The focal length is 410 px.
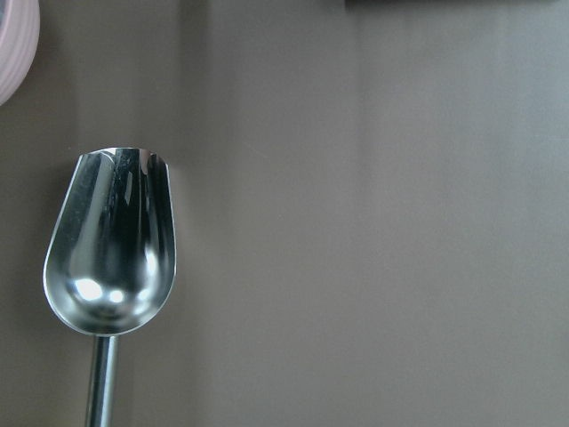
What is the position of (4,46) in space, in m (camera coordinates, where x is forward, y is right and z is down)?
(0.261, -0.179, -0.106)

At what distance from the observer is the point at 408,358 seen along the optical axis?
1.233 ft

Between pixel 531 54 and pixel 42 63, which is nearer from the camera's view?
pixel 42 63

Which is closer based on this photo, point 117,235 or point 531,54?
point 117,235

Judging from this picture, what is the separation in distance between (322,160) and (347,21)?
0.123m

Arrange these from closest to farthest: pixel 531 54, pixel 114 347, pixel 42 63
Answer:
pixel 114 347, pixel 42 63, pixel 531 54

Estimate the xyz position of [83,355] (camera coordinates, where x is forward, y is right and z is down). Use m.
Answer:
(0.355, -0.175, 0.124)

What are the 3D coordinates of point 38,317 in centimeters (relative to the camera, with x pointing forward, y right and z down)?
(35.1, -21.1, 9.0)

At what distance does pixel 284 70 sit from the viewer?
358 mm

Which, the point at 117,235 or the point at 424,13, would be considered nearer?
the point at 117,235

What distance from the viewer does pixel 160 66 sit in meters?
0.350

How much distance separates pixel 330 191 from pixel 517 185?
0.174 meters

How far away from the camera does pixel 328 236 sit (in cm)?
36.6

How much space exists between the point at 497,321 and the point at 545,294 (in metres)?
0.053

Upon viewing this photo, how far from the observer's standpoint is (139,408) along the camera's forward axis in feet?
1.183

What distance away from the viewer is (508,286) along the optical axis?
38.0cm

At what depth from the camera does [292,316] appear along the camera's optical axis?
367 millimetres

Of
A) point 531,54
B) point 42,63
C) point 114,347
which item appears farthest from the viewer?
point 531,54

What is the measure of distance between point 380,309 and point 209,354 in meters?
0.158

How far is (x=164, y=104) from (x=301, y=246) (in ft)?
0.560

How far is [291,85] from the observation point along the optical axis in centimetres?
35.9

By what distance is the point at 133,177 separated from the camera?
33.9 cm

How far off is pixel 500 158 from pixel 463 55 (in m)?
0.099
